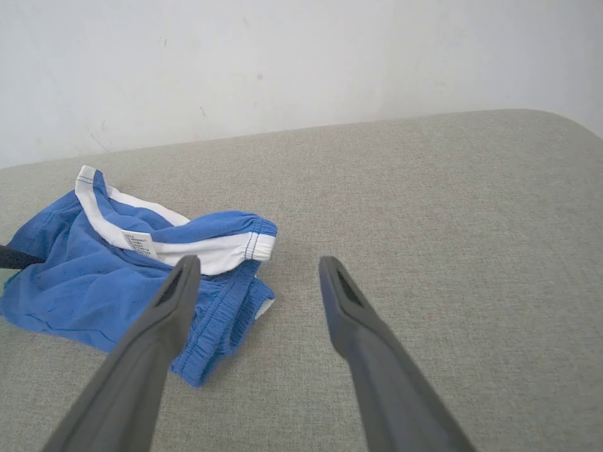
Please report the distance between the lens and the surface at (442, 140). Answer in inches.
15.6 in
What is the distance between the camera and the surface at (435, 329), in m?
0.215 m
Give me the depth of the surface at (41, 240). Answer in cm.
28.3 cm
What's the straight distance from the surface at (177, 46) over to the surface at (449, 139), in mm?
460 mm
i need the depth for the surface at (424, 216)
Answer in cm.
28.8 cm
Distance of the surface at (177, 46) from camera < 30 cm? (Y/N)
N
